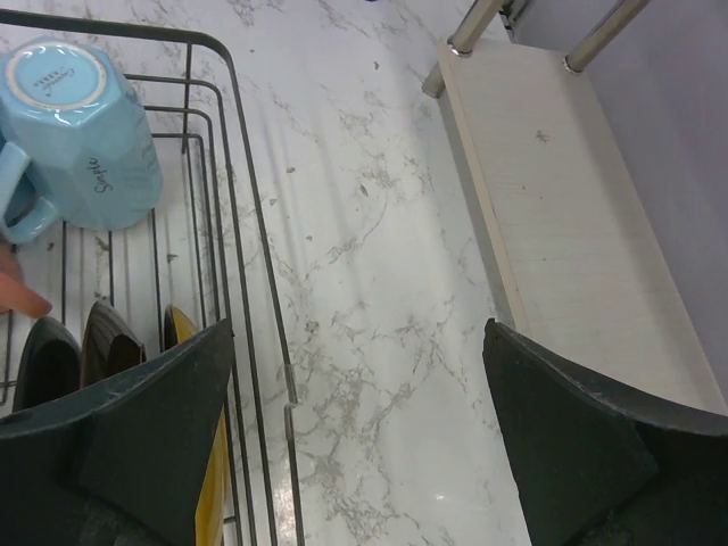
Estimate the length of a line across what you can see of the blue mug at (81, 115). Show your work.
True span ≈ 12.0 cm
Opposite edges: (81, 44), (81, 226)
Span in the image = 226 − 44 = 182 px
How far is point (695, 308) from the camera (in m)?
0.473
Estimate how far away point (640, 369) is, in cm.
38.9
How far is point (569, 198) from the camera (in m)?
0.440
